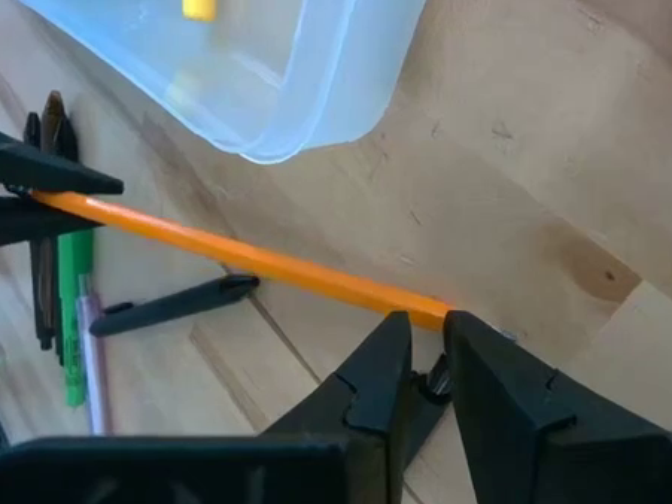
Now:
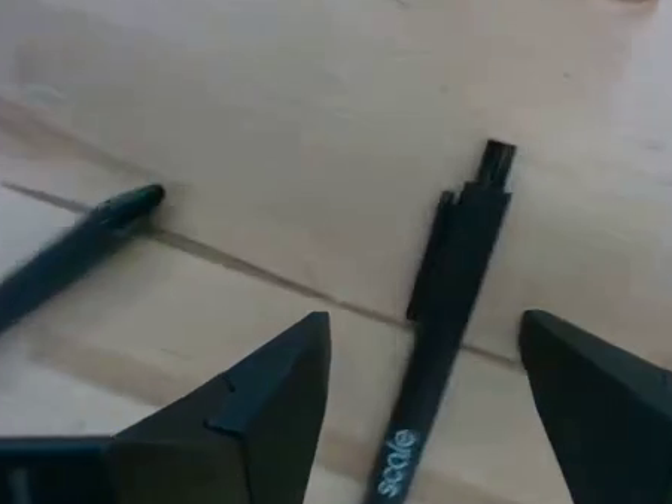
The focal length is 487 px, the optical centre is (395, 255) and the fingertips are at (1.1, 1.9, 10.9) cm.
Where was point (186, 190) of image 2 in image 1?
[271, 283]
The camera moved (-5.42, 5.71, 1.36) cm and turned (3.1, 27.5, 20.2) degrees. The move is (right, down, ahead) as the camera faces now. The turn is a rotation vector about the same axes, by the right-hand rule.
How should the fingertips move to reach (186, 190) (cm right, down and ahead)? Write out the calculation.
Match in image 1: (271, 283)
Lens distortion: small
With the camera's turn undone = (271, 283) rotated by (-3.1, -27.5, -20.2) degrees = (-5, 424)
Disparity in y = 424 - 190 = 234 px
Pixels from centre = 424 - 255 = 169 px
Depth = (focal length * move down - pixels from centre * move ahead) / disparity = (487 * 5.71 - 169 * 1.36) / 234 = (2780.77 - 229.84) / 234 = 2550.93 / 234 = 10.9 cm
Right of the camera = (x - centre x) * depth / focal length = (186 - 395) * 10.9 / 487 = -4.7 cm
Down from the camera = (y - centre y) * depth / focal length = (190 - 255) * 10.9 / 487 = -1.5 cm
Offset = (right, down, depth) - fingertips = (-4.7, -1.5, 10.9) - (1.1, 1.9, 10.9) = (-5.8, -3.4, 0.0) cm
Between the fingers? no
